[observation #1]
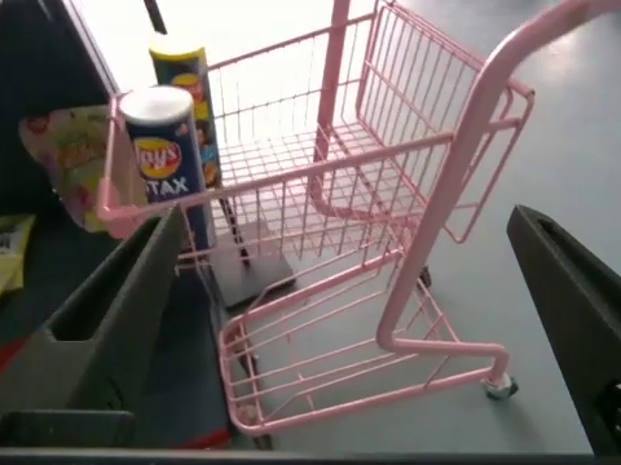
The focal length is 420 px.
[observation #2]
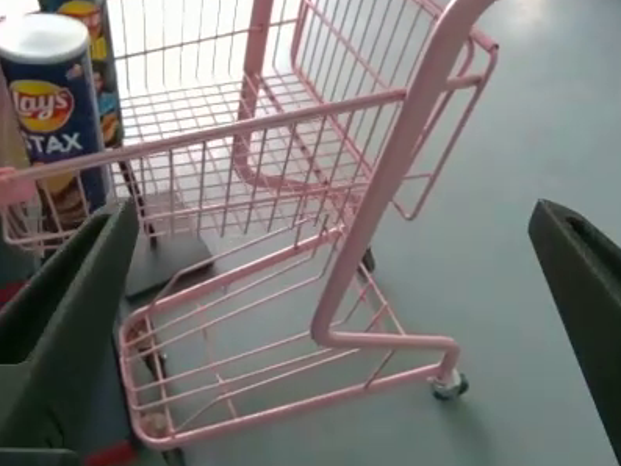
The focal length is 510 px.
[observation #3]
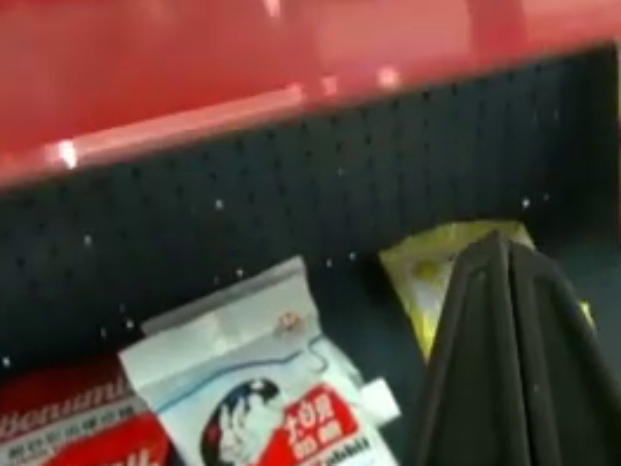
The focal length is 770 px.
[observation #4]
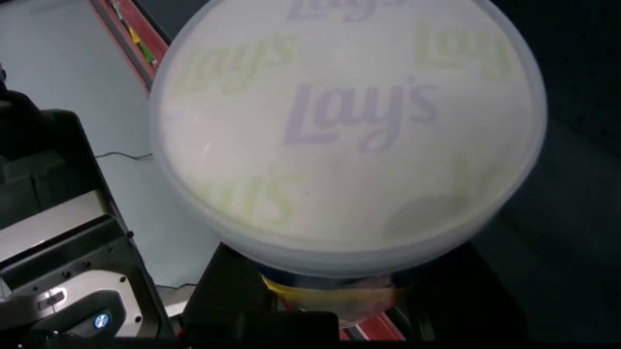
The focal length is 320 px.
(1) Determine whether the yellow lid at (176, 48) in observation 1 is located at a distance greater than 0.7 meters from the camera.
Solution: Nope
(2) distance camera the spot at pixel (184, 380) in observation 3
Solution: Looks like 0.565 meters.
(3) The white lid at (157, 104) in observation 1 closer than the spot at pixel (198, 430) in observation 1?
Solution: Yep
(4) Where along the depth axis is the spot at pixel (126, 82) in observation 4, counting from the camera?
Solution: 1.570 meters from the camera.
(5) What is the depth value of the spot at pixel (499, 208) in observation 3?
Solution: Maybe 0.699 meters.
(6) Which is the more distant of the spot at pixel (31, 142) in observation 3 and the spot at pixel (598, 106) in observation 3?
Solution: The spot at pixel (598, 106) in observation 3 lies farther out.
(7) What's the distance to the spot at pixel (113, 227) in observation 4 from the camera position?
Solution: 0.477 meters from the camera.
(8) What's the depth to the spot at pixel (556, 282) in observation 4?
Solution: Looks like 0.261 meters.
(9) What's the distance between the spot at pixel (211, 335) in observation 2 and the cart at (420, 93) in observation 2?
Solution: Approximately 0.781 meters.
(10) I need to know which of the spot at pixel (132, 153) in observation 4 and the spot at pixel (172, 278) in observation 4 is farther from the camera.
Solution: The spot at pixel (132, 153) in observation 4 is the farther one.
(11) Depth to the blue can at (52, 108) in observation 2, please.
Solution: The depth is 0.399 meters.
